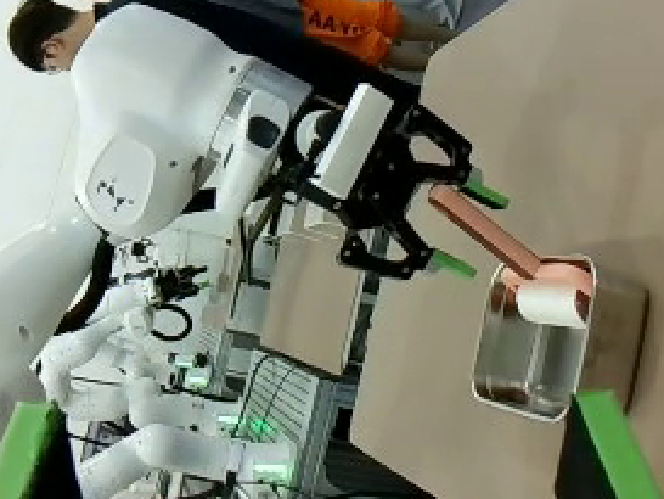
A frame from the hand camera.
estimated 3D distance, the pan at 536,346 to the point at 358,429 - 47.9 centimetres
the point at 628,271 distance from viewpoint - 67.7 centimetres
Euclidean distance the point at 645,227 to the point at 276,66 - 31.3 centimetres
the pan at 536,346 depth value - 77.8 centimetres
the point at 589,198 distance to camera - 75.8 centimetres
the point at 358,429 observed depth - 120.5 centimetres
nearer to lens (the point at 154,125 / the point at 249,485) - the point at 154,125
